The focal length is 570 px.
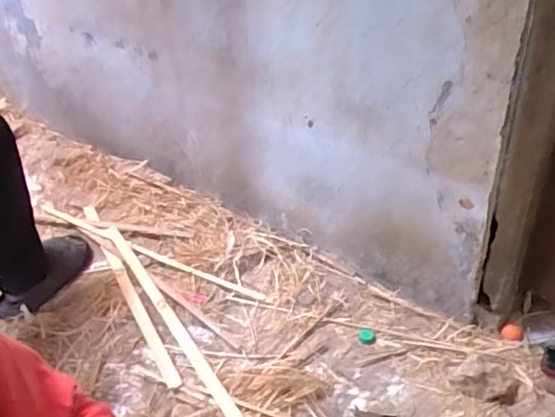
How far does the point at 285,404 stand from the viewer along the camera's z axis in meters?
1.047

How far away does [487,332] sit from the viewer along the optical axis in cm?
115.2

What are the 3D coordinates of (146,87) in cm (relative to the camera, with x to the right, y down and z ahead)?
(-36.7, -33.7, 160.5)

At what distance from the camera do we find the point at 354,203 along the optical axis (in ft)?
4.033

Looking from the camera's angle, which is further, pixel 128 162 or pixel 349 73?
pixel 128 162

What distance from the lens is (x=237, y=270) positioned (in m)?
1.369

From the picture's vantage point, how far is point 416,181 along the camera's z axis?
43.48 inches

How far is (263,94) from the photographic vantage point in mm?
1269

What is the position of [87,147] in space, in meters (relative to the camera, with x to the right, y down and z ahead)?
(-0.639, -0.206, 1.933)

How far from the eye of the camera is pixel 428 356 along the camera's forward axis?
1120mm

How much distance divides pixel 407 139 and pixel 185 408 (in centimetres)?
64.5

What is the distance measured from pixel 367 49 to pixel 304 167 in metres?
0.311

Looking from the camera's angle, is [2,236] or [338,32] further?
[2,236]

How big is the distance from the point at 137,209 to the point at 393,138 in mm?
833

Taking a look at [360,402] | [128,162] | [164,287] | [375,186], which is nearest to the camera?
[360,402]

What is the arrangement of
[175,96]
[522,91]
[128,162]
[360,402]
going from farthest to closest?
[128,162] → [175,96] → [360,402] → [522,91]

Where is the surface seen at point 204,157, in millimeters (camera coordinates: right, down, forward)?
(-202, -141, 1574)

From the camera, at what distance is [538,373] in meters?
1.068

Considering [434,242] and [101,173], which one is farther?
[101,173]

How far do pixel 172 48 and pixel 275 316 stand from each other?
0.708m

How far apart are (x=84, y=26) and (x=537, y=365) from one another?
145.2cm

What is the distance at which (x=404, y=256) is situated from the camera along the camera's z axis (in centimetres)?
121.1

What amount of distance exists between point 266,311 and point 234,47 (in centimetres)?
58.5
